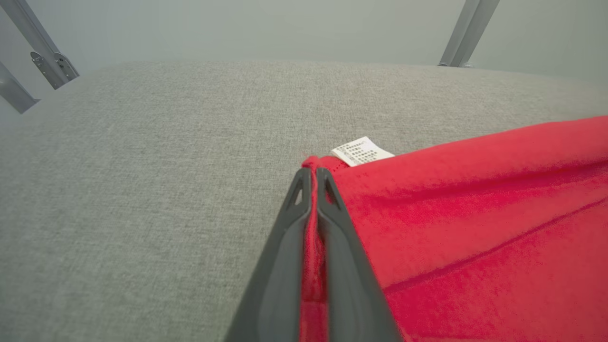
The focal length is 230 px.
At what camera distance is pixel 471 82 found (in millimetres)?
238

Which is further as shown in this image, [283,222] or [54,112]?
[54,112]

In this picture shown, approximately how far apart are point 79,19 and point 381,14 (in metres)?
0.68

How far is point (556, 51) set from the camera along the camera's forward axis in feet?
1.66

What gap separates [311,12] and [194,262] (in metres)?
0.53

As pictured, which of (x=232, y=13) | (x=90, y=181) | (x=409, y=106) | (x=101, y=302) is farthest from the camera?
(x=232, y=13)

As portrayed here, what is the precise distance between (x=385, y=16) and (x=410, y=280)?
0.54m

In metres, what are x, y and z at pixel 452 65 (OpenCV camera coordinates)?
(0.362, -0.239, 0.557)

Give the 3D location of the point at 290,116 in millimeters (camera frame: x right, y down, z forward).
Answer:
(-11, -38, 189)

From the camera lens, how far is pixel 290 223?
76 mm

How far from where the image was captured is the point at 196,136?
17.3cm

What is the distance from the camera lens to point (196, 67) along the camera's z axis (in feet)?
0.83

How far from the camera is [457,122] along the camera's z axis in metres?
0.19

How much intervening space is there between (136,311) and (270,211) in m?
0.08

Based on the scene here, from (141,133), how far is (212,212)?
10.0 centimetres

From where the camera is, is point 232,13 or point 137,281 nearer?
point 137,281

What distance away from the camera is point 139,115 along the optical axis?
19.2 cm

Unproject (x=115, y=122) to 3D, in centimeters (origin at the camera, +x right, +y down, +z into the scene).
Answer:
(-15.7, -3.4, 18.7)

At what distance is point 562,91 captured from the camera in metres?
0.23

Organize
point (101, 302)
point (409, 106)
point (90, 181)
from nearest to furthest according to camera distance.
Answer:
point (101, 302)
point (90, 181)
point (409, 106)

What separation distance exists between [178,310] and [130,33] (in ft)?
2.17

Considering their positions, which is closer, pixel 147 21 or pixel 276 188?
pixel 276 188

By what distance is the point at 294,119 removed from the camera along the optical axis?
186 millimetres
